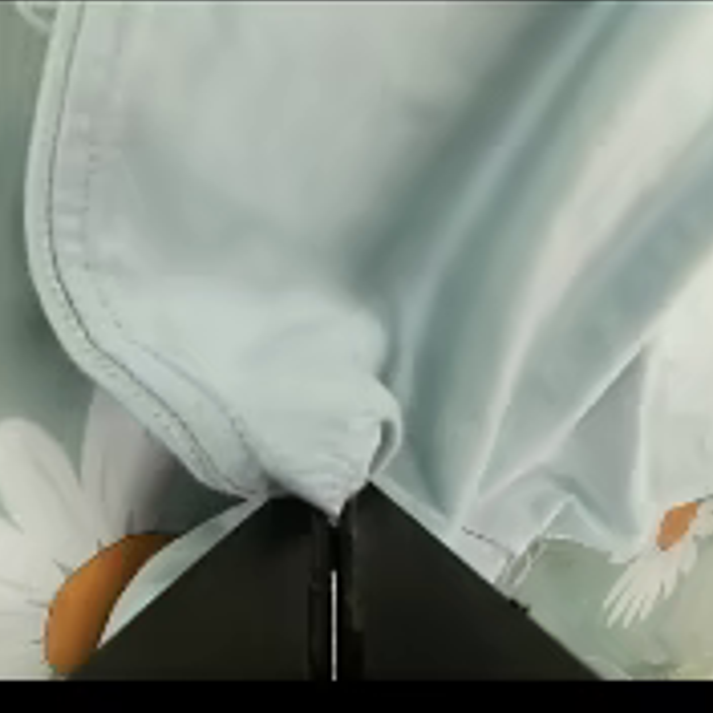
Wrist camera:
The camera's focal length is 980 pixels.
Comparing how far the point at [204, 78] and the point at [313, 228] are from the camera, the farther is the point at [313, 228].
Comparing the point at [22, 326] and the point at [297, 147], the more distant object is the point at [297, 147].
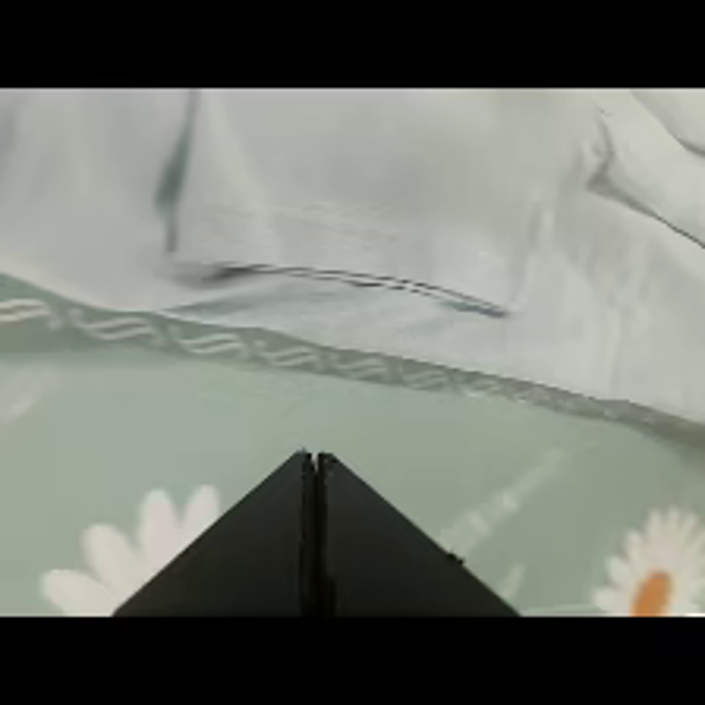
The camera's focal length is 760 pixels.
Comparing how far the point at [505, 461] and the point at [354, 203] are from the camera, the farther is the point at [505, 461].
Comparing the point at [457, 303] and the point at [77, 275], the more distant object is the point at [457, 303].
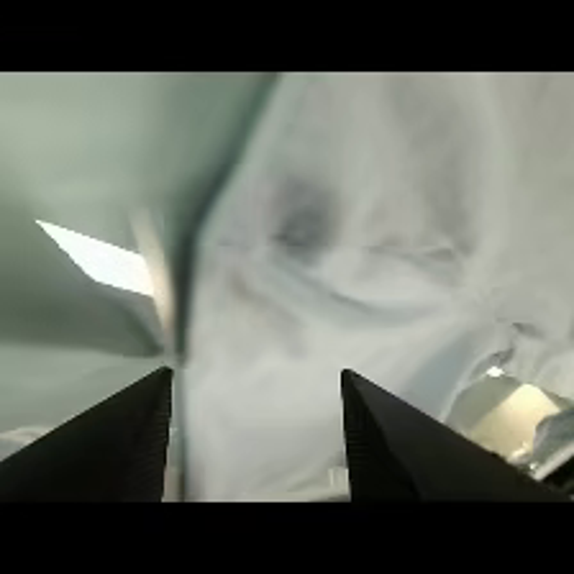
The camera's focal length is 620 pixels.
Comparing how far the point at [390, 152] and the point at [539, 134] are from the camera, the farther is the point at [539, 134].
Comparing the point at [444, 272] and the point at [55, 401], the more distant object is the point at [444, 272].
